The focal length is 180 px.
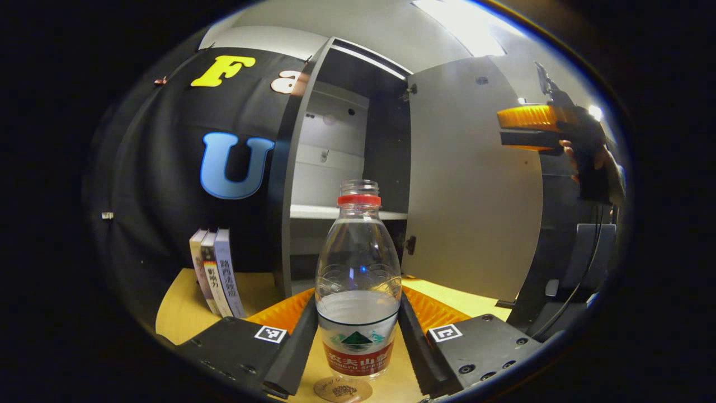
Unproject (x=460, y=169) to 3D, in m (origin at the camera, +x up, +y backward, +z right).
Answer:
(0.102, -0.401, 0.272)

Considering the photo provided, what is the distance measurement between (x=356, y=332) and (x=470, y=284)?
417 mm

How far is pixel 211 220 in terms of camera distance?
1.765 ft

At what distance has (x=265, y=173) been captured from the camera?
0.669m

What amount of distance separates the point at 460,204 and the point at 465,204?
1.3 centimetres

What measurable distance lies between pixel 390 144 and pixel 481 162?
360 mm

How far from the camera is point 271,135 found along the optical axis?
0.673 meters

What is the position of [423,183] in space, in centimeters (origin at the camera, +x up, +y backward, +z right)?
(6.8, -50.3, 20.0)

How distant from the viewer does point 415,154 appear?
52.8cm

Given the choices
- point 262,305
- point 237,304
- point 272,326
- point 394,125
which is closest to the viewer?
point 272,326

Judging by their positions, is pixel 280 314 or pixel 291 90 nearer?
pixel 280 314

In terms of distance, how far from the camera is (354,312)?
3.37 inches

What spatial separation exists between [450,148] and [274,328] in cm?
53.4

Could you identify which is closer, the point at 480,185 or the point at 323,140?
the point at 480,185

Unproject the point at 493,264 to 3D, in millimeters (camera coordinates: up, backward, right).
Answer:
(-161, -304, 322)

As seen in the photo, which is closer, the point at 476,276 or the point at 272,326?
the point at 272,326

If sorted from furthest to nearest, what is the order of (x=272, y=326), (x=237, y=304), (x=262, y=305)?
(x=262, y=305) > (x=237, y=304) > (x=272, y=326)

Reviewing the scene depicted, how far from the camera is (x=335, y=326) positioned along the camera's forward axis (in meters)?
0.085

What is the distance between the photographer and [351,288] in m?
0.091

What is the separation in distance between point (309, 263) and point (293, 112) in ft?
1.642

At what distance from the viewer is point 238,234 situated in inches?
23.98

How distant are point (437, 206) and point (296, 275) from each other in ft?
1.455

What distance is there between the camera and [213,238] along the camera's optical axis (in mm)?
313
